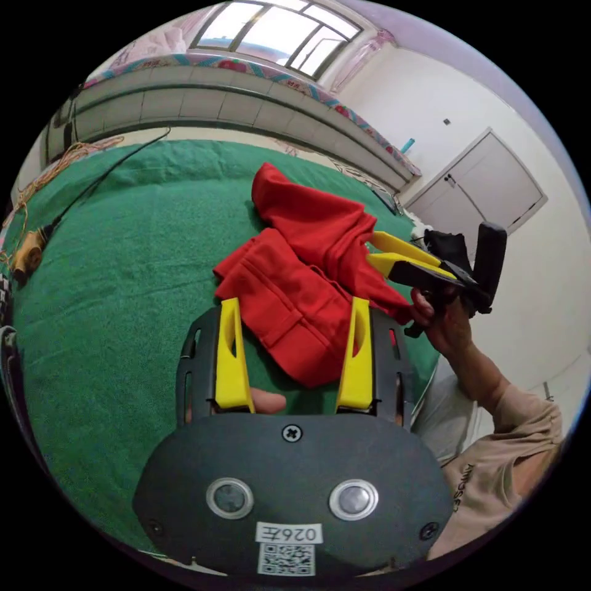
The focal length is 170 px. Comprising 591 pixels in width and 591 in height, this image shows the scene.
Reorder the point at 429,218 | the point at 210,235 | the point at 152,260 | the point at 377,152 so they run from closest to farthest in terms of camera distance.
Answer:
the point at 152,260, the point at 210,235, the point at 377,152, the point at 429,218

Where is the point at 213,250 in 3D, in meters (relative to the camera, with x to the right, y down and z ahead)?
(-0.100, -0.059, 0.187)

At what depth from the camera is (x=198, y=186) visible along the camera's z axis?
226 mm

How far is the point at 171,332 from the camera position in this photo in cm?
13.3

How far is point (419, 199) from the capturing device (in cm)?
169.1

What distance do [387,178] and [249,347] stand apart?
228.5cm

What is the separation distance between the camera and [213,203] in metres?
0.222

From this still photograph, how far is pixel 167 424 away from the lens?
9.8cm

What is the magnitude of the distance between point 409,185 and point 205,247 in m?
2.648

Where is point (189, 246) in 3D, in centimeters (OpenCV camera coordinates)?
(-12.7, -6.4, 17.4)

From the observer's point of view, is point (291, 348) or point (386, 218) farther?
point (386, 218)

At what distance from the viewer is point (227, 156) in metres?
0.277

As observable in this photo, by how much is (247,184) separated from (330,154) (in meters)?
1.252

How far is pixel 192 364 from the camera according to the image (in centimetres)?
7.3

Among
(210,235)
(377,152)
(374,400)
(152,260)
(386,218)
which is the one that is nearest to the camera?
(374,400)

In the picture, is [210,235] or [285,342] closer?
[285,342]

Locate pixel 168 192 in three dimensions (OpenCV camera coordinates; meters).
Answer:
(-0.203, -0.170, 0.195)

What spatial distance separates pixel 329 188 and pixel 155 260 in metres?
0.456

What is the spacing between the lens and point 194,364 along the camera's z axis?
0.239 feet

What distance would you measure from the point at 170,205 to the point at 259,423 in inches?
11.02

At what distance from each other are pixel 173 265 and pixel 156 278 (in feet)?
0.080

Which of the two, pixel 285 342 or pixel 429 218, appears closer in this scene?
pixel 285 342

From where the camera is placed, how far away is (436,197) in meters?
1.513
